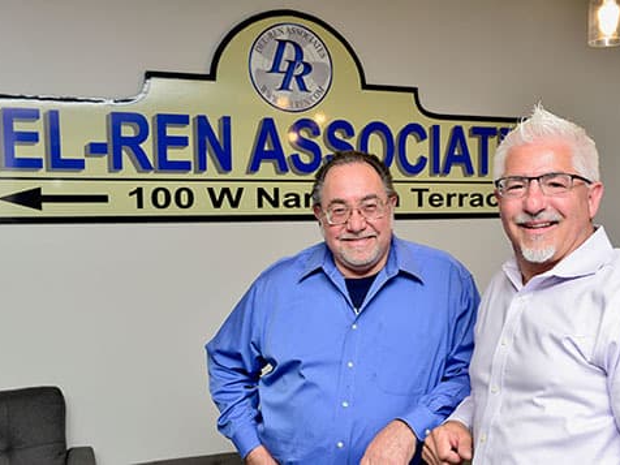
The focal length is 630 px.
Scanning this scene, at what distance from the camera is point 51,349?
266 centimetres

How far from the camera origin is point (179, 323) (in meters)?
2.83

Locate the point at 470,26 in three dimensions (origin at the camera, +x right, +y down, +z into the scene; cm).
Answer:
(83, -107, 323)

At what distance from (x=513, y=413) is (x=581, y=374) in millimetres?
172

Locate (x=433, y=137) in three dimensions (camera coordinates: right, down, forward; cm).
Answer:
(62, -48, 315)

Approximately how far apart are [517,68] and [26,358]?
2.75m

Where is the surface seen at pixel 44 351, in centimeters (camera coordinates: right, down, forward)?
(-109, 49, 266)

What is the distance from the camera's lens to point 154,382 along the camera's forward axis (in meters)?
2.80

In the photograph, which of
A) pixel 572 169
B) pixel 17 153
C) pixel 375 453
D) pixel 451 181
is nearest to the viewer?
pixel 572 169

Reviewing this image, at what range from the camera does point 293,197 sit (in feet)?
9.72

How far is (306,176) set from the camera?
9.76ft

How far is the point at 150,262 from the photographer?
109 inches

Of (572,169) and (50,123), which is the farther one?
(50,123)

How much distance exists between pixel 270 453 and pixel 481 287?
1.99m

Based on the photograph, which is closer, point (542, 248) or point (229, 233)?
point (542, 248)

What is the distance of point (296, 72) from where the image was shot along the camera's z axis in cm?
291

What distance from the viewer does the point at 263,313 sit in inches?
66.2

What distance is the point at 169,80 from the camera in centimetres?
275

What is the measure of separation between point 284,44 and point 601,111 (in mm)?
1882

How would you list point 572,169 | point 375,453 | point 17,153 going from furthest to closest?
point 17,153 → point 375,453 → point 572,169

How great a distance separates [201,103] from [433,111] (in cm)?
117

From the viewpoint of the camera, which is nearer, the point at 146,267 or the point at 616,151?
the point at 146,267

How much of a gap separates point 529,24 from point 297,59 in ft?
4.41
